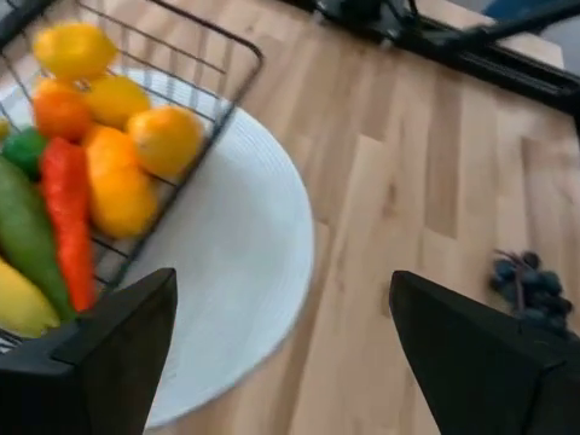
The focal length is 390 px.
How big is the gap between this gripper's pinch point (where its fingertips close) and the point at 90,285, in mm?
233

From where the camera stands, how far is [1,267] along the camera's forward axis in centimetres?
25.8

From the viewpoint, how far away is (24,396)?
4.3 cm

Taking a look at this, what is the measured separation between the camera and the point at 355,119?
1.648 feet

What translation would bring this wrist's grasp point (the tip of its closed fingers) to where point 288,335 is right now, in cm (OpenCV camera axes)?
(-0.3, 8.2, 23.0)

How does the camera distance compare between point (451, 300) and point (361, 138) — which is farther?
point (361, 138)

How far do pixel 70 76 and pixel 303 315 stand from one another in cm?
30.1

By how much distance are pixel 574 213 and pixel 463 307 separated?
545 millimetres

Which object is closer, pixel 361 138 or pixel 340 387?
pixel 340 387

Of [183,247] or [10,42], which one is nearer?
[183,247]

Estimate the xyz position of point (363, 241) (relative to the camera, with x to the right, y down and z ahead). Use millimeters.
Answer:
(74, 24, 412)

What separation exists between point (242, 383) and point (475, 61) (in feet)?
1.881

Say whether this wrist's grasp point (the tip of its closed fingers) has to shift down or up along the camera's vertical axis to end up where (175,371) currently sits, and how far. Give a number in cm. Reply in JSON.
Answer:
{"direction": "down", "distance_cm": 10.1}

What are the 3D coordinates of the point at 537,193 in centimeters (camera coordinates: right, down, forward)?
(31.3, -3.0, 52.3)

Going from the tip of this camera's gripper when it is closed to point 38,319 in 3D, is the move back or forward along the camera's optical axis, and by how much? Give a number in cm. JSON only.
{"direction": "forward", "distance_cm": 14.7}

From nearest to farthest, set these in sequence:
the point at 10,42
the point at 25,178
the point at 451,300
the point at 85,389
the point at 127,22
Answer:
the point at 85,389, the point at 451,300, the point at 25,178, the point at 10,42, the point at 127,22

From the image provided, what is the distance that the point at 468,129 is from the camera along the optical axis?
55.2 centimetres

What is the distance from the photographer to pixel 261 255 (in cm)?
37.0

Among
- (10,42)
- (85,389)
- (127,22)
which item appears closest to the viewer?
(85,389)

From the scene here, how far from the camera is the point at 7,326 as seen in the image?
0.838 feet

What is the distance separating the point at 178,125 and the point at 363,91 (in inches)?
11.36

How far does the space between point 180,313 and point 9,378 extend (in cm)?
29.5

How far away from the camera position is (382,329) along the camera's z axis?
14.50 inches

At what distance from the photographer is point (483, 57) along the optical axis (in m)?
0.630

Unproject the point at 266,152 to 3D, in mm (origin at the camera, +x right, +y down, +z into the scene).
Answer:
(-27, -71, 433)

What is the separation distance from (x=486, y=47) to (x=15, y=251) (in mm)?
687

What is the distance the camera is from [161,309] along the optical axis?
89 mm
